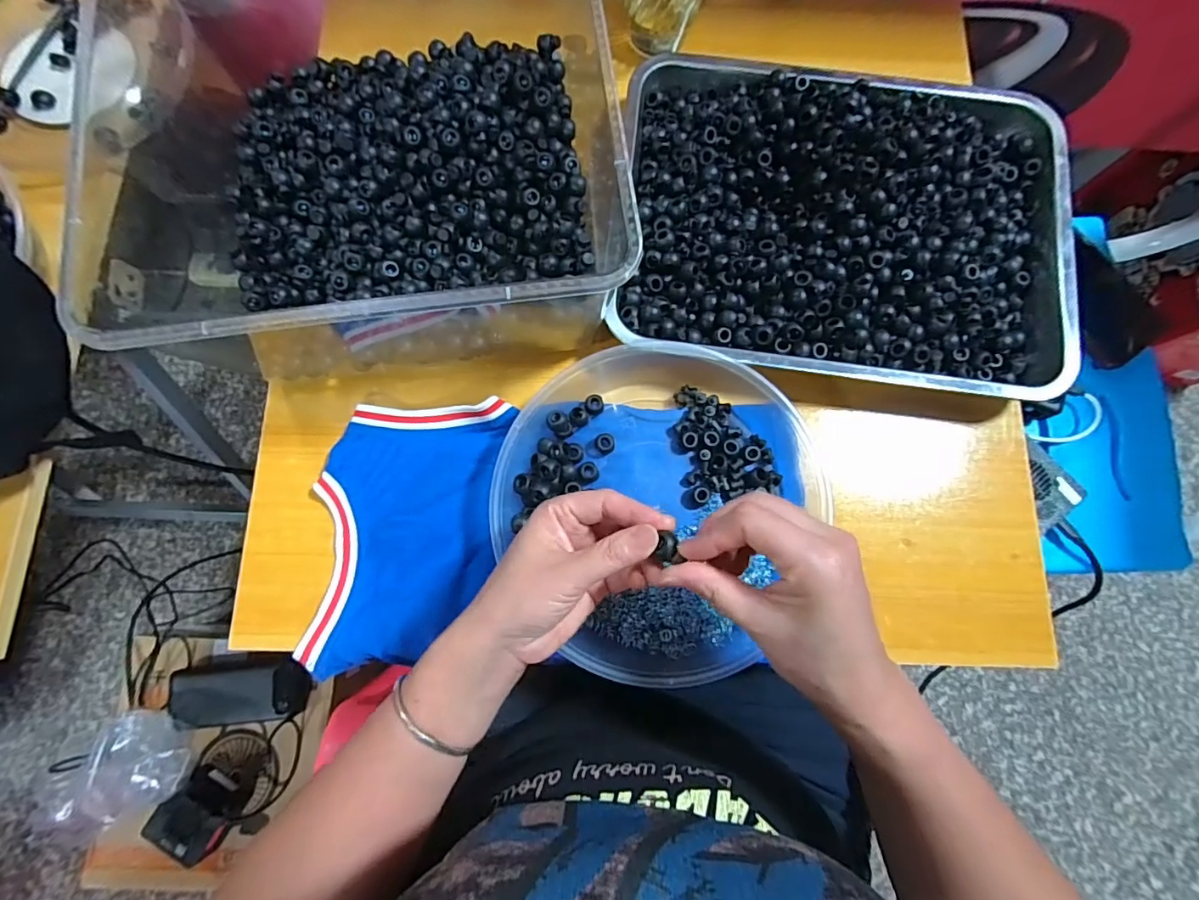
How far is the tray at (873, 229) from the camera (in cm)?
40.3
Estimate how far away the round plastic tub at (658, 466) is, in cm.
37.1
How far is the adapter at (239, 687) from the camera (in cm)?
65.3
